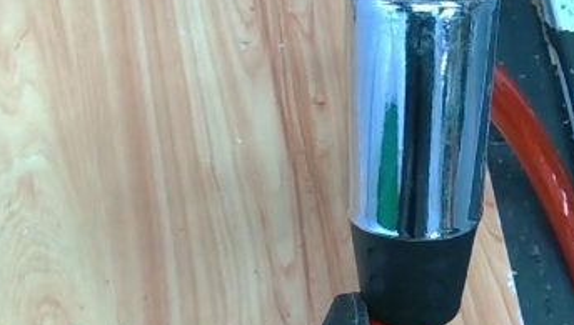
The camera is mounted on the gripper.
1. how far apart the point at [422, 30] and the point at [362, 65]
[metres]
0.012 m
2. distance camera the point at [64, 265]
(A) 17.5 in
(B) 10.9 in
B
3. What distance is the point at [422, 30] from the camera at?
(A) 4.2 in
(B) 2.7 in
A
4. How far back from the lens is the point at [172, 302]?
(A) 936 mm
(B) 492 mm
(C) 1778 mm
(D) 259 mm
D
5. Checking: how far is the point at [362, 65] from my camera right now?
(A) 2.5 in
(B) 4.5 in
B
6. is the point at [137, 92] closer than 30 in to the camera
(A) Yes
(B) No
A
